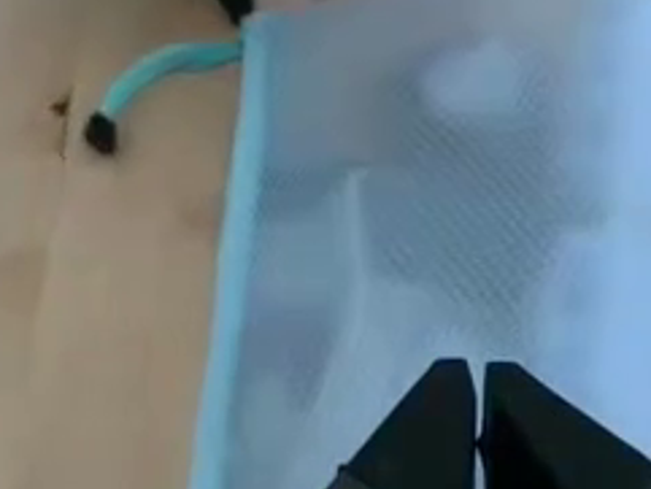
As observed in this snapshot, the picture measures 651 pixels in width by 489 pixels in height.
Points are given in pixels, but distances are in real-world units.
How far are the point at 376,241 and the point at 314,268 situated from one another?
24 millimetres

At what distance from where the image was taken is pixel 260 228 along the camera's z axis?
31.0 cm

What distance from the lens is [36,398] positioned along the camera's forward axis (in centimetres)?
27.1

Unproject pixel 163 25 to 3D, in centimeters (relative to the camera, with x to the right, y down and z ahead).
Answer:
(-6.9, -9.4, 38.5)

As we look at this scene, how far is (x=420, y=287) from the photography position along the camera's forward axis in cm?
29.2

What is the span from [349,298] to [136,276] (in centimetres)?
7.2

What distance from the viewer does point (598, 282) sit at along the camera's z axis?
0.289m

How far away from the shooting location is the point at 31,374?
0.277 m

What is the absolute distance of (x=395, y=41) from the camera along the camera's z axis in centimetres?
36.3

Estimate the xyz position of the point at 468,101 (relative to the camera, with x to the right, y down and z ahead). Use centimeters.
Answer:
(5.6, -5.6, 33.8)

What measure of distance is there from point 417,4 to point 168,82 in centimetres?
11.1

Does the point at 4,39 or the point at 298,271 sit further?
the point at 4,39

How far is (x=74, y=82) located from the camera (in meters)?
0.362

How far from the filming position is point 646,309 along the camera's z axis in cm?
28.2

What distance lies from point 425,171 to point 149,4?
0.157m

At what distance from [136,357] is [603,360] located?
0.147 meters

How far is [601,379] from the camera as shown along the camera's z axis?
0.877 ft

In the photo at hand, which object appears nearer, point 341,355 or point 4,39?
point 341,355

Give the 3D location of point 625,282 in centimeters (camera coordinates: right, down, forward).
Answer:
(10.1, 1.3, 28.8)

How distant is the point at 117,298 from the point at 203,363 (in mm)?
40

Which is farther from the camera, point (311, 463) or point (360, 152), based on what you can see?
point (360, 152)
